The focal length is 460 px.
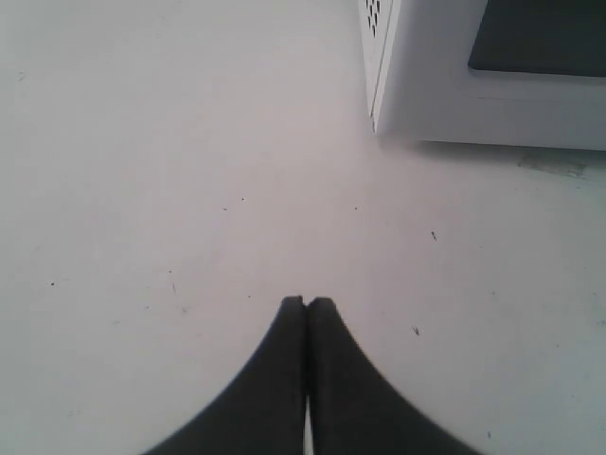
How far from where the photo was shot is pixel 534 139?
35.2 centimetres

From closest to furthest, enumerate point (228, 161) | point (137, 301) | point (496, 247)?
point (137, 301) < point (496, 247) < point (228, 161)

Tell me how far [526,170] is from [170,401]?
30.9 cm

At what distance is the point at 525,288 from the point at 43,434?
26.8cm

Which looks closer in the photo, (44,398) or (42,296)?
(44,398)

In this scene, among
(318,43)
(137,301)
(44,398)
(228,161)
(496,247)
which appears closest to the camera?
(44,398)

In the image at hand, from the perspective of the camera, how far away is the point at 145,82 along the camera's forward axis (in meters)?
0.440

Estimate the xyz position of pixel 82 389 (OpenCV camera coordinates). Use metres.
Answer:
(-0.106, 0.088, 0.228)

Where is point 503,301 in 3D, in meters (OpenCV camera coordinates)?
(0.120, 0.056, 0.278)

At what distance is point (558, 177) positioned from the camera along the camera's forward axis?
0.369 meters

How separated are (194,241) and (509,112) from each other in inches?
9.32

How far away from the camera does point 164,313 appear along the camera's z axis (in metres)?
0.261

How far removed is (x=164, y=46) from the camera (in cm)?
49.5

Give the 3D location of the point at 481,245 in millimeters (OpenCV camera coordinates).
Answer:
(119, 26, 310)

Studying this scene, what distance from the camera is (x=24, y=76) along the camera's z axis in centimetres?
43.7

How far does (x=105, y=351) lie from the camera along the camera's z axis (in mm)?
243

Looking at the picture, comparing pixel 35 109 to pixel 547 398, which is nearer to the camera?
pixel 547 398

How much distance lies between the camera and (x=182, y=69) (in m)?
0.462

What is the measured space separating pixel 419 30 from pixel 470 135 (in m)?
0.100

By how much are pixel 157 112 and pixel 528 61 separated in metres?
0.291

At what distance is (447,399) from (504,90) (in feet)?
0.678

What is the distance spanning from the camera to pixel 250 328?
256mm
